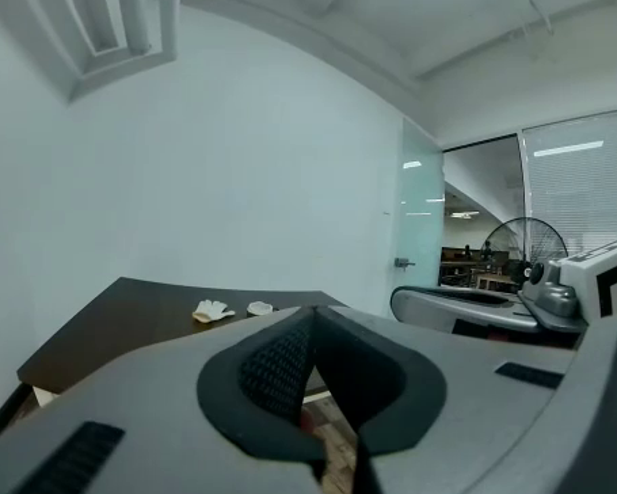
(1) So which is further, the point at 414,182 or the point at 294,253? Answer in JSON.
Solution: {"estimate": "point at 414,182"}
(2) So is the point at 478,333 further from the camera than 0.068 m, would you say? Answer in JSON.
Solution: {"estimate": true}
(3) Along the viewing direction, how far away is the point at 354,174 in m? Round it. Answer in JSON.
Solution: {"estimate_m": 1.6}
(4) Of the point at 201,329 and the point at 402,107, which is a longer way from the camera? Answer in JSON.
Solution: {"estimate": "point at 402,107"}
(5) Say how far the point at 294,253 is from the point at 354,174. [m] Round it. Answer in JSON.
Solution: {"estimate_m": 0.8}
